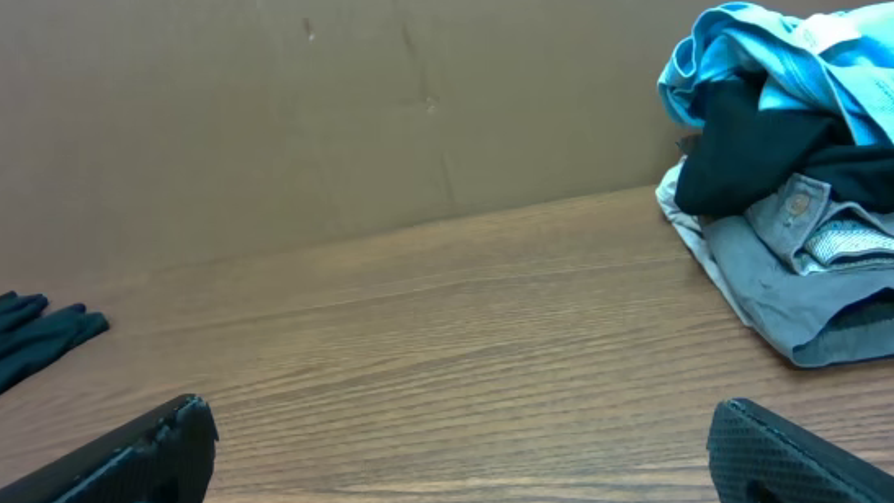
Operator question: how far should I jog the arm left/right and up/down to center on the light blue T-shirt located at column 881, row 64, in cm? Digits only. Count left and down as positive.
(-26.3, -2.9)
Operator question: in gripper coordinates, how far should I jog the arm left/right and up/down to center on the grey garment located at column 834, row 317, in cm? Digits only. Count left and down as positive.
(-21.2, 9.8)
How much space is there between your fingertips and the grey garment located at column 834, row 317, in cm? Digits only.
29.6
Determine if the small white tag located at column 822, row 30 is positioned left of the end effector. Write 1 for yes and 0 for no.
0
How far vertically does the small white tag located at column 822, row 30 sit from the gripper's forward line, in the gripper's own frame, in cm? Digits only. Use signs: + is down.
-4.8
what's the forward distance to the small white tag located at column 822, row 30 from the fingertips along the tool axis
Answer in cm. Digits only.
29.6
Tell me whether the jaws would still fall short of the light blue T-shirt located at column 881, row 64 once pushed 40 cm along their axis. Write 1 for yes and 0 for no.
0
